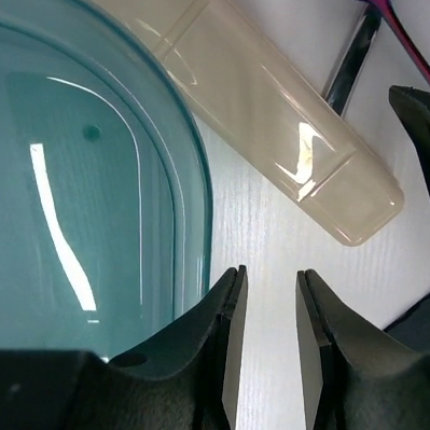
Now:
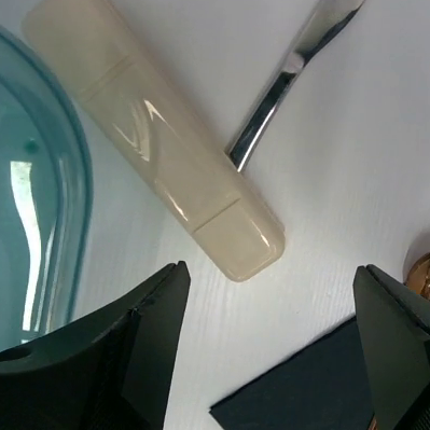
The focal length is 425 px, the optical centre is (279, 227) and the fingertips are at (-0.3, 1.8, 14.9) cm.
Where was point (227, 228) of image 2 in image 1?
[341, 190]
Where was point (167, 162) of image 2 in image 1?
[264, 121]
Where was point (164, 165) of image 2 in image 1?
[260, 123]
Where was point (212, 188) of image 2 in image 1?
[323, 144]
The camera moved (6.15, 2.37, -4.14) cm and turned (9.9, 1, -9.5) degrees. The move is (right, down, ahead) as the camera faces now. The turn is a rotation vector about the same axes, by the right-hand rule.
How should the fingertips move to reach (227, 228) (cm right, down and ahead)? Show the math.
Same point in image 1: (341, 190)
Lens distortion: small
Corrected for the turn = (341, 190) rotated by (-9.9, -1, 9.5) degrees = (333, 273)
Disparity in x = 333 - 227 = 106 px
Pixels from centre = 333 - 279 = 54 px
Depth = (focal length * move right - pixels from centre * move ahead) / disparity = (425 * 6.15 - 54 * (-4.14)) / 106 = (2613.75 - (-223.56)) / 106 = 2837.31 / 106 = 26.8 cm
Right of the camera = (x - centre x) * depth / focal length = (227 - 279) * 26.8 / 425 = -3.3 cm
Down from the camera = (y - centre y) * depth / focal length = (228 - 227) * 26.8 / 425 = 0.1 cm
From the fingertips = (right, down, depth) - fingertips = (-3.3, 0.1, 26.8) - (-0.3, 1.8, 14.9) = (-3.0, -1.7, 11.9) cm
Between the fingers? no
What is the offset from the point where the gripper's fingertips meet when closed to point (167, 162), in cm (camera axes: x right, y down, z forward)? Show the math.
Same point in image 1: (264, 121)
Lens distortion: small
Corrected for the turn = (264, 121) rotated by (-9.9, -1, 9.5) degrees = (268, 195)
Disparity in x = 268 - 167 = 101 px
Pixels from centre = 268 - 279 = -11 px
Depth = (focal length * move right - pixels from centre * move ahead) / disparity = (425 * 6.15 - (-11) * (-4.14)) / 101 = (2613.75 - 45.54) / 101 = 2568.21 / 101 = 25.4 cm
Right of the camera = (x - centre x) * depth / focal length = (167 - 279) * 25.4 / 425 = -6.7 cm
Down from the camera = (y - centre y) * depth / focal length = (162 - 227) * 25.4 / 425 = -3.9 cm
From the fingertips = (right, down, depth) - fingertips = (-6.7, -3.9, 25.4) - (-0.3, 1.8, 14.9) = (-6.4, -5.7, 10.5) cm
Between the fingers? no
